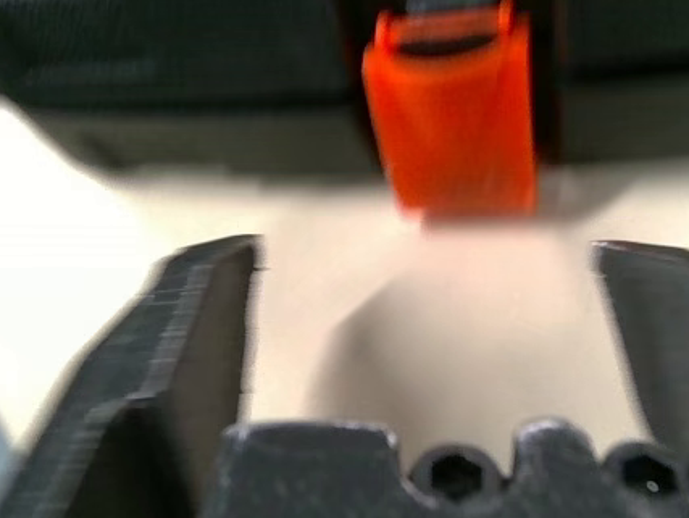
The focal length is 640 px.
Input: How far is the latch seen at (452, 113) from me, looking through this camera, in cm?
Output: 10.3cm
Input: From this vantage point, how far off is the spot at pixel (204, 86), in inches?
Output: 4.7in
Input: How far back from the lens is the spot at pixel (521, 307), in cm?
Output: 11.5cm
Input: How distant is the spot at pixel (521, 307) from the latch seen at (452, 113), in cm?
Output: 3.8cm
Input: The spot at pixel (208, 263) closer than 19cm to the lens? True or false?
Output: true
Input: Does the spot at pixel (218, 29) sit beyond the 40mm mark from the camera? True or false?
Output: true
